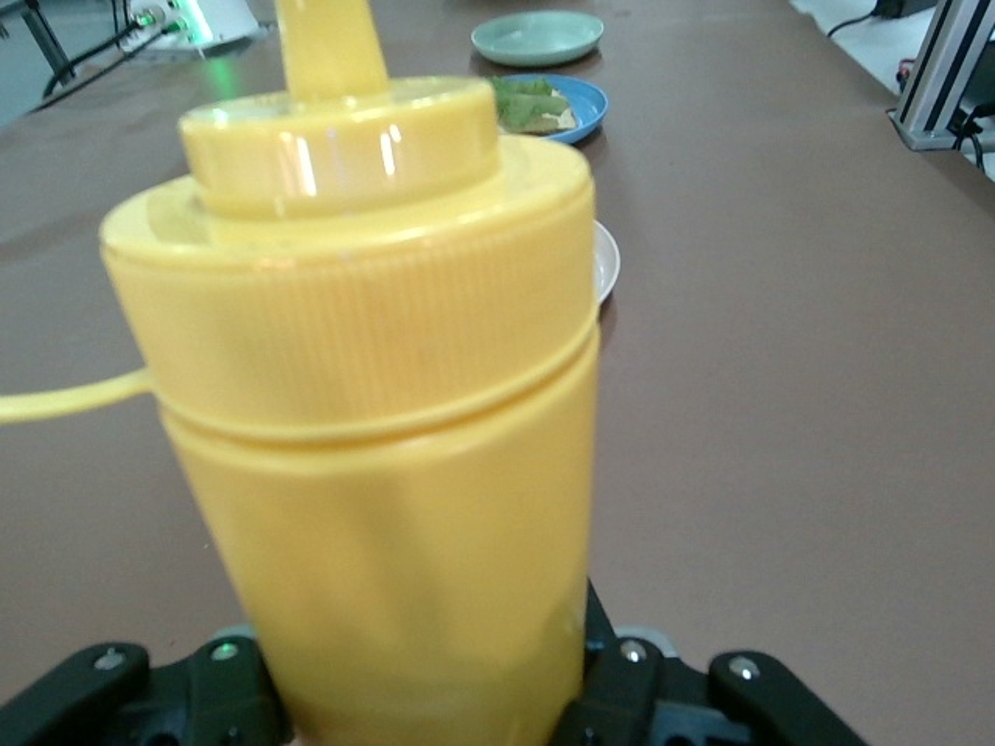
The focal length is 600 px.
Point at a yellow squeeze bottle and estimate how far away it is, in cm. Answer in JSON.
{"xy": [358, 296], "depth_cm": 5.8}
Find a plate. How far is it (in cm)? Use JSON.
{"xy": [540, 38], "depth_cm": 92.4}
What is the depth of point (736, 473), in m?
0.35
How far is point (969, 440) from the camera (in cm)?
35.3
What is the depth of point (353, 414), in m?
0.06
